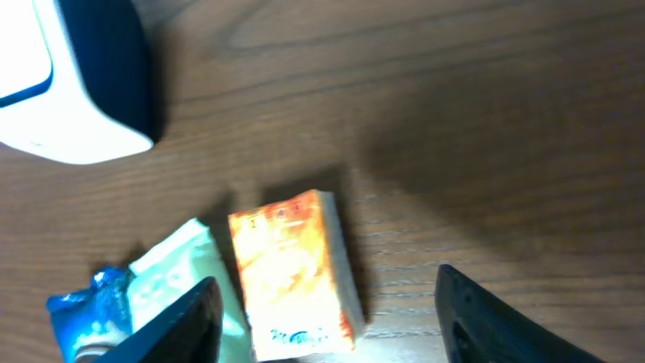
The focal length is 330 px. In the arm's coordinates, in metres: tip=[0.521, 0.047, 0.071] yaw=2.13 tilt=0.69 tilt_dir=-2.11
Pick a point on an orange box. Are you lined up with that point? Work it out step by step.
Orange box: pixel (292, 272)
Going straight down, the gripper lands at: (373, 274)
Gap right in the image ≈ -0.031 m
Gap up in the image ≈ 0.003 m
Image right, in the arm's axes = (cos(yaw), sin(yaw)) = (cos(2.13), sin(2.13)) = (-0.531, 0.848)
Image up, in the arm's axes = (-sin(yaw), cos(yaw)) = (-0.848, -0.531)
Move = gap right × image right + gap up × image up = -0.031 × (-0.531, 0.848) + 0.003 × (-0.848, -0.531) = (0.014, -0.028) m
Target = tip + move = (0.521, 0.047) + (0.014, -0.028) = (0.535, 0.019) m
Distance to move = √(0.014² + (-0.028)²) = 0.031 m
Lined up (within 0.02 m)? 0.031 ≥ 0.02, so no
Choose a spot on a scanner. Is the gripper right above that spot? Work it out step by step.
Scanner: pixel (70, 82)
Going straight down, the gripper lands at: (373, 274)
Gap right in the image ≈ -0.145 m
Gap up in the image ≈ 0.099 m
Image right, in the arm's axes = (cos(yaw), sin(yaw)) = (cos(2.13), sin(2.13)) = (-0.531, 0.848)
Image up, in the arm's axes = (-sin(yaw), cos(yaw)) = (-0.848, -0.531)
Move = gap right × image right + gap up × image up = -0.145 × (-0.531, 0.848) + 0.099 × (-0.848, -0.531) = (-0.007, -0.176) m
Target = tip + move = (0.521, 0.047) + (-0.007, -0.176) = (0.514, -0.129) m
Distance to move = √((-0.007)² + (-0.176)²) = 0.176 m
Lined up (within 0.02 m)? 0.176 ≥ 0.02, so no
